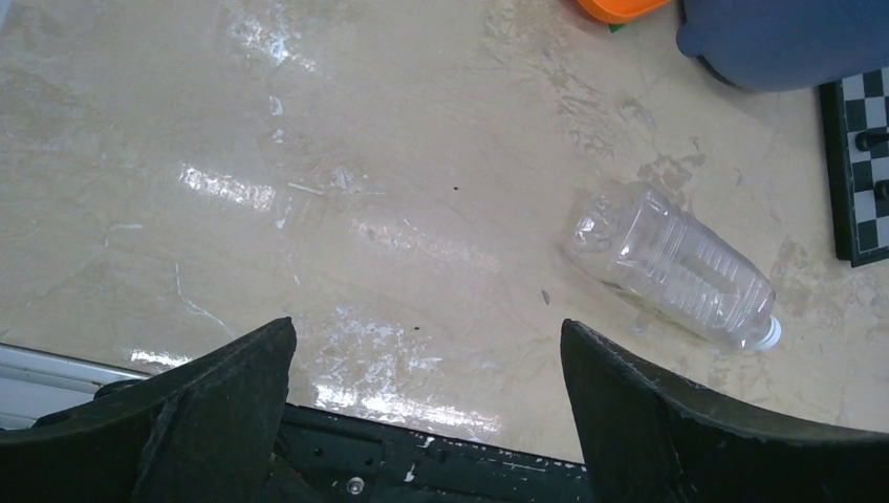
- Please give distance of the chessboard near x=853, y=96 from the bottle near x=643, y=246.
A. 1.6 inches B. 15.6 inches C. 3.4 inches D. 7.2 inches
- B
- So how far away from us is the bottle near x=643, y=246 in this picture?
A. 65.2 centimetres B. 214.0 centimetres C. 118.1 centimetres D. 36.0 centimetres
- D
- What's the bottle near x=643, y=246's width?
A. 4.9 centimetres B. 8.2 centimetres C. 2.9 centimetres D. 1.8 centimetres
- B
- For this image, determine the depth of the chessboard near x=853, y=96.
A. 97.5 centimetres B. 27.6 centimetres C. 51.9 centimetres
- C
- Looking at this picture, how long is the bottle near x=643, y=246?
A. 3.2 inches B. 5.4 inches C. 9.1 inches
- C
